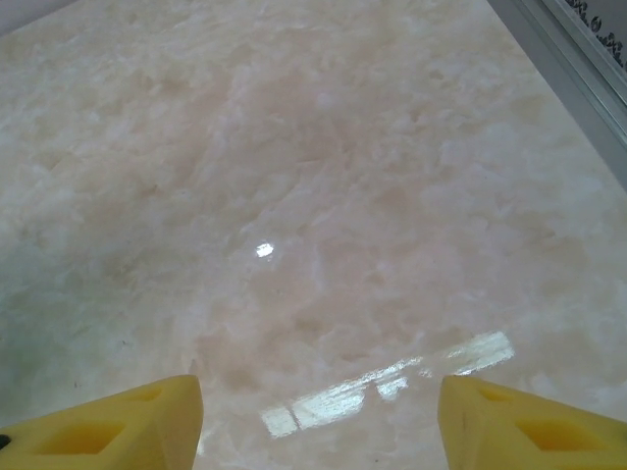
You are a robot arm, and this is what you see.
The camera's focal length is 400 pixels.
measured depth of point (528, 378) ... 27.6 cm
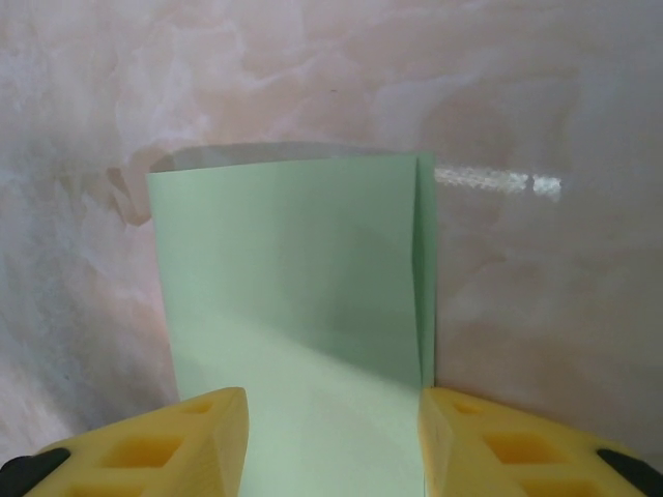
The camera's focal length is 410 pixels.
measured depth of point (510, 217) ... 7.8 cm
